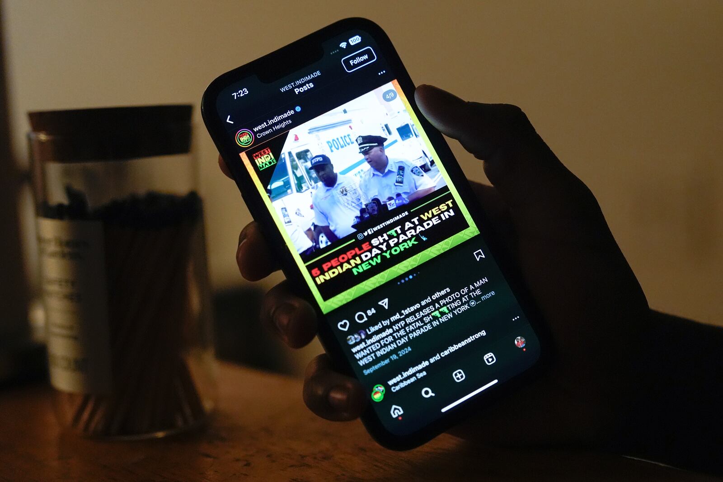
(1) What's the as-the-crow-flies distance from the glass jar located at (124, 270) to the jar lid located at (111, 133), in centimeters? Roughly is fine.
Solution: My estimate is 6 cm.
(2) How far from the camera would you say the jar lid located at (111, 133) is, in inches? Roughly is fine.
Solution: About 16 in from the camera.
